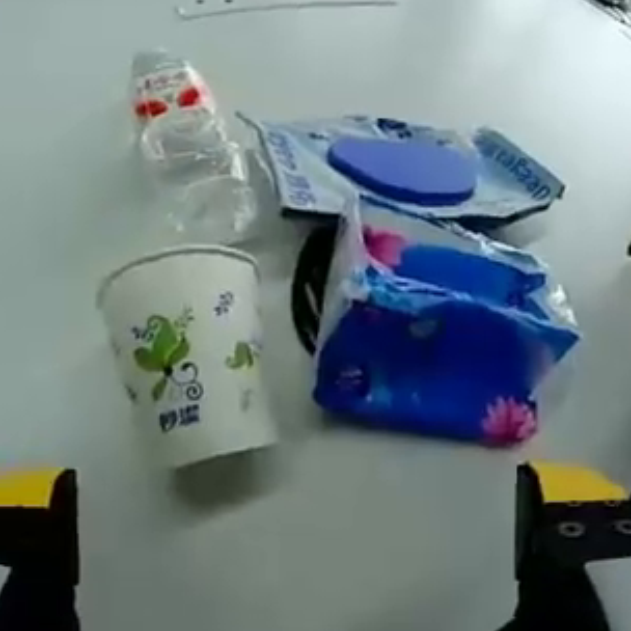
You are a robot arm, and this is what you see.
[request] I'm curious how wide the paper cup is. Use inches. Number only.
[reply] 2.3
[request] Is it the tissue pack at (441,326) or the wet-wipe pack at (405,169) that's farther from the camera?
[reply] wet-wipe pack
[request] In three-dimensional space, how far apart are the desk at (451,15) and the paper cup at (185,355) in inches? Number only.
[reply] 23.5
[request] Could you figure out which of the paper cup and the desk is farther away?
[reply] desk
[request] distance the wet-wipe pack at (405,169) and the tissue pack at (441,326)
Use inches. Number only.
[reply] 4.8
